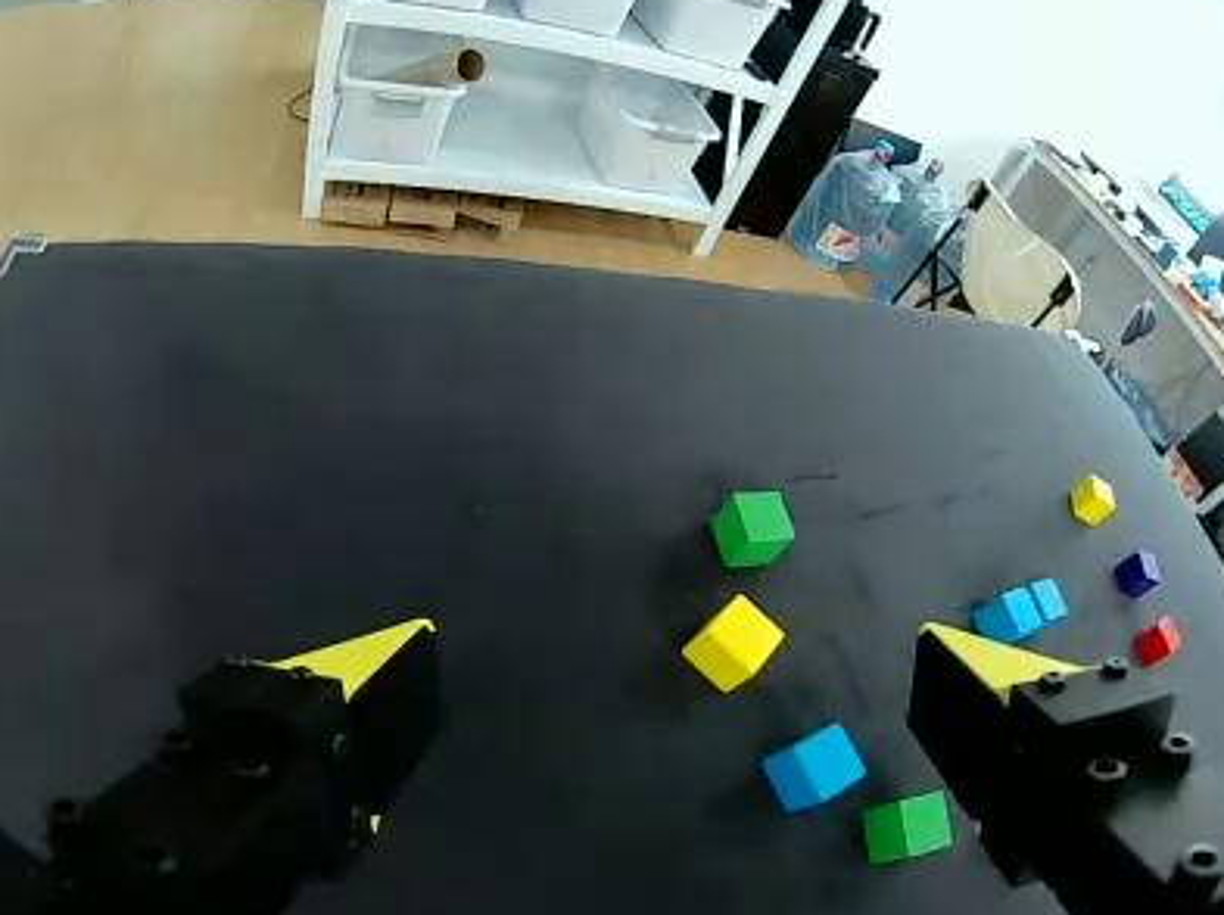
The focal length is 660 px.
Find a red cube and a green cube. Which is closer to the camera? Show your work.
Red cube: at (1160, 642), depth: about 41.5 cm
Green cube: at (752, 527), depth: about 33.0 cm
Depths: 33.0 < 41.5
Closer to the camera: green cube
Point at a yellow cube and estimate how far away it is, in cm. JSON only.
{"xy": [739, 636], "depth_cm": 28.2}
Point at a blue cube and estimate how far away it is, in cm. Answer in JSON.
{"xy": [820, 767], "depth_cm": 25.1}
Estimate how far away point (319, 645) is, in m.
0.227
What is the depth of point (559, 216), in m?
1.775
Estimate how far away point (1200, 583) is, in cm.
56.0
